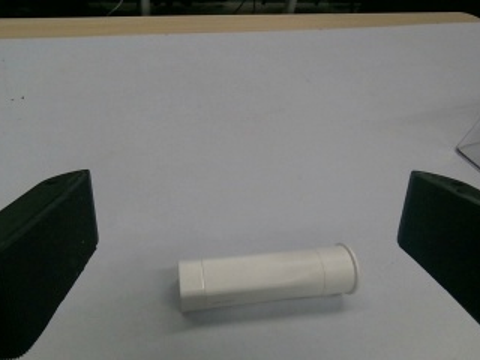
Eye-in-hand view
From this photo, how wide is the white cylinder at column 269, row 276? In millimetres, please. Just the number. 22
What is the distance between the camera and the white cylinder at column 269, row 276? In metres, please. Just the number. 0.158
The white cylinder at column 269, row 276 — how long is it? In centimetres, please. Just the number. 8.9
